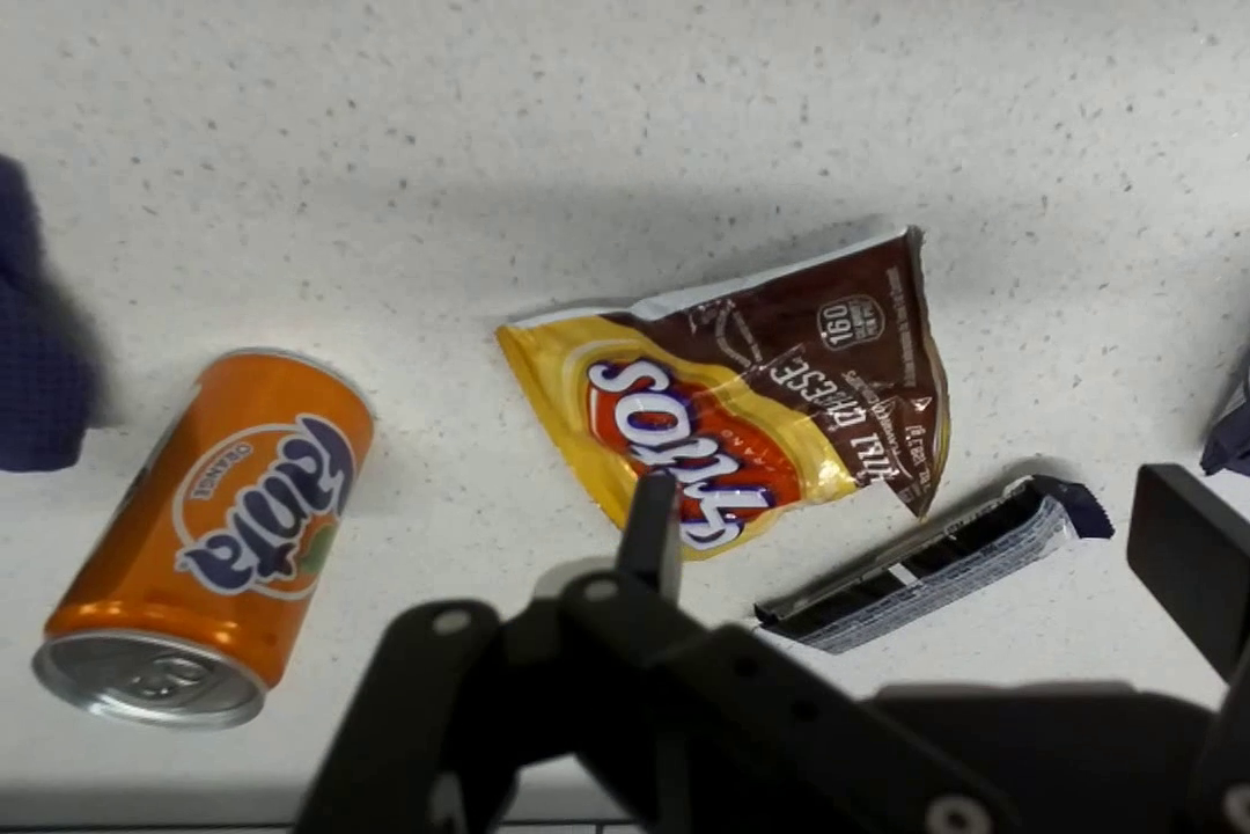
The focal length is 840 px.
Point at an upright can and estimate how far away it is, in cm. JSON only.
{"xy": [225, 522], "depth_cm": 22.9}
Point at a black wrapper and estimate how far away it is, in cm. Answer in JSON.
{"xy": [935, 567], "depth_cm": 34.4}
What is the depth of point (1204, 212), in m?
0.249
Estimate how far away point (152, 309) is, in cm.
26.3
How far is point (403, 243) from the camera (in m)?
0.248
